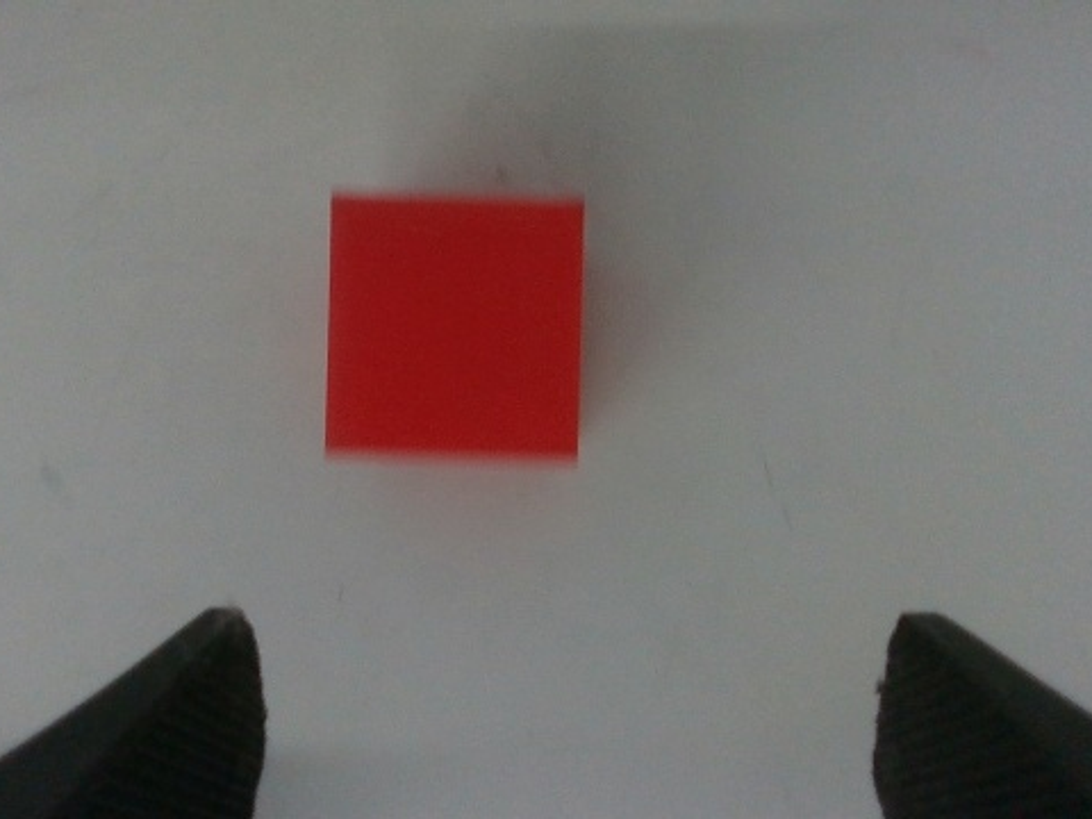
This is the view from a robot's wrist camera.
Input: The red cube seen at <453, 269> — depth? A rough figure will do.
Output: 20cm.
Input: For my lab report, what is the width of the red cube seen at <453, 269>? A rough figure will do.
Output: 5cm.
